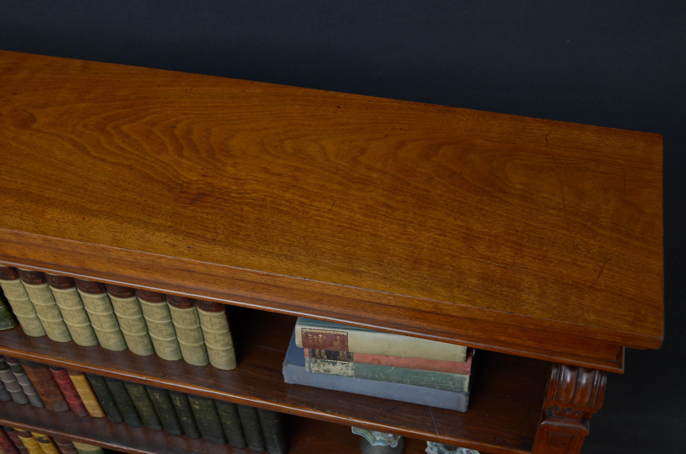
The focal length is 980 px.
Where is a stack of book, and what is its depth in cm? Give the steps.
Position in the image: (378, 364)
Endpoints: (289, 349), (470, 381)
Apparent size = √((470 − 289)² + (381 − 349)²) = 184 px
Actual size ≈ 24.2 cm
Distance from the camera = focal length × actual size ÷ apparent size = 980 × 24.2 ÷ 184 = 128.9 cm
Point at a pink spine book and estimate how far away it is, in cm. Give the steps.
Position in the image: (406, 362)
Endpoints: (304, 354), (470, 366)
Apparent size = √((470 − 304)² + (366 − 354)²) = 166 px
Actual size ≈ 21.6 cm
Distance from the camera = focal length × actual size ÷ apparent size = 980 × 21.6 ÷ 166 = 127.5 cm
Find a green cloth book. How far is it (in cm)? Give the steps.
Position in the image: (390, 374)
Endpoints: (304, 363), (468, 384)
Apparent size = √((468 − 304)² + (384 − 363)²) = 165 px
Actual size ≈ 21.9 cm
Distance from the camera = focal length × actual size ÷ apparent size = 980 × 21.9 ÷ 165 = 130.1 cm
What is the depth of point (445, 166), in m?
1.257
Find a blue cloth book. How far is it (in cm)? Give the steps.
Position in the image: (368, 385)
Endpoints: (283, 366), (467, 404)
Apparent size = √((467 − 283)² + (404 − 366)²) = 188 px
Actual size ≈ 25.6 cm
Distance from the camera = focal length × actual size ÷ apparent size = 980 × 25.6 ÷ 188 = 133.4 cm
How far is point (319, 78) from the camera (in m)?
1.535
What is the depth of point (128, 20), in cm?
154.8
